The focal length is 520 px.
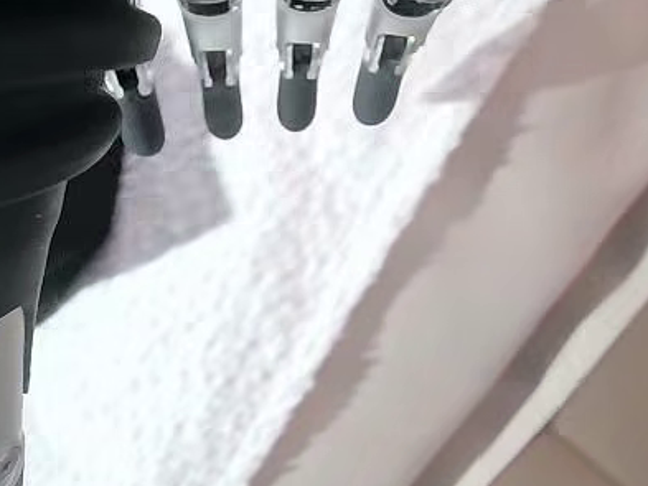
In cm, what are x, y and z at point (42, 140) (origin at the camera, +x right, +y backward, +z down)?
(-3.3, -5.6, -1.2)

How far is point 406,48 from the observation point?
149 mm

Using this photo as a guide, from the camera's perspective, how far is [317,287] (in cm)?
29.5

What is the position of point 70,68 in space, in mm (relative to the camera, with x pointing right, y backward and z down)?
(-29, -55, -20)

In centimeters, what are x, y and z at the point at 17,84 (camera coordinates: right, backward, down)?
(-3.3, -5.1, -1.7)

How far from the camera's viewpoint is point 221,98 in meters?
0.167

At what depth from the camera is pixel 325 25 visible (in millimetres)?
147

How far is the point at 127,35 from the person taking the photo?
60 millimetres

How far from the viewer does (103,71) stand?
2.52 inches

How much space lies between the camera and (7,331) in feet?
0.237

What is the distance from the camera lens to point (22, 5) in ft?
0.156

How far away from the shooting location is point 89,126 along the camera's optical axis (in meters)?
0.062
